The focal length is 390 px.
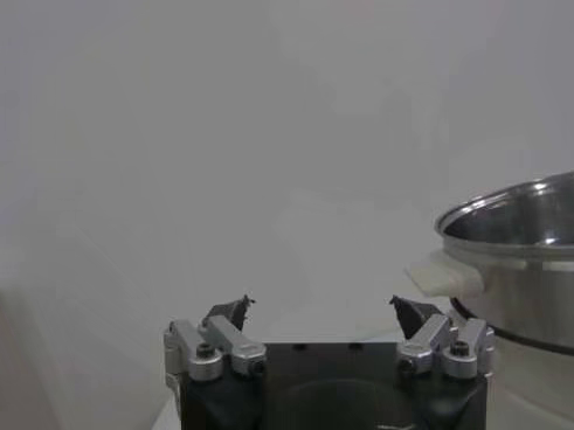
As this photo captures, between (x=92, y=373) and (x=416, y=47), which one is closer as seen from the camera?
(x=416, y=47)

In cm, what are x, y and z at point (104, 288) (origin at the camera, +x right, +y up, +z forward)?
(-29.5, -11.8, 63.1)

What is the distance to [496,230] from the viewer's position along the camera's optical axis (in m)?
0.415

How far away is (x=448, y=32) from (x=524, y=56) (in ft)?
0.413

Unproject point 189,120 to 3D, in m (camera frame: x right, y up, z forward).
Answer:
(-0.146, 0.142, 0.586)

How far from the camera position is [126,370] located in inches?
26.07

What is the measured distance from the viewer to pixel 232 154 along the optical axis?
0.596 m

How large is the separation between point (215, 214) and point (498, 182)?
460mm

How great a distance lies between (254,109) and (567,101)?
0.491 m

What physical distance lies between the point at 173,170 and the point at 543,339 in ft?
1.686

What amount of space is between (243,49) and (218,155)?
161 mm

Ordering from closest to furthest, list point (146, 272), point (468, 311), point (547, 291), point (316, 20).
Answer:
1. point (547, 291)
2. point (468, 311)
3. point (316, 20)
4. point (146, 272)

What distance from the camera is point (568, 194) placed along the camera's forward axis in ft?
1.371

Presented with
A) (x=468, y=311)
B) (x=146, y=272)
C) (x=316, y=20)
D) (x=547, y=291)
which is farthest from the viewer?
(x=146, y=272)

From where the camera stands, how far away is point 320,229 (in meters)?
0.622

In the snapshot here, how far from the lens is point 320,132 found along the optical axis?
1.945ft

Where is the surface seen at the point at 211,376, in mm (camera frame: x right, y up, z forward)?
(-30, -64, 152)

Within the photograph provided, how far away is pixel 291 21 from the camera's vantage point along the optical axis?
563mm

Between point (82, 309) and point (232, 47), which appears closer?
point (232, 47)

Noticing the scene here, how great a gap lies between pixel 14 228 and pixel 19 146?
12.7 centimetres

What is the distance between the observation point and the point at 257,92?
581 millimetres

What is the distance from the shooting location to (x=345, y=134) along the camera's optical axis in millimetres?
594
